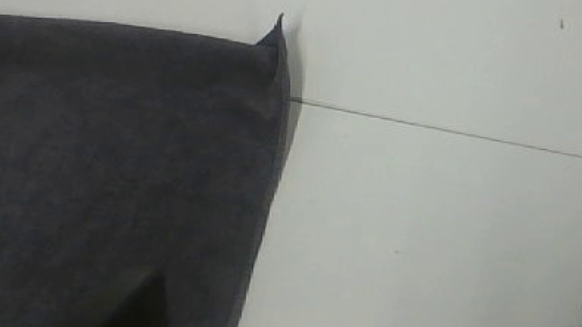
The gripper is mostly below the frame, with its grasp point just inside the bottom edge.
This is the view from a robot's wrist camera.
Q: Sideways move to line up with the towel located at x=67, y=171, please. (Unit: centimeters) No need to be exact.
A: From here, 18 cm to the left.
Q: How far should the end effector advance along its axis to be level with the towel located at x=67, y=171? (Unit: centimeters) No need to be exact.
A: 32 cm more.
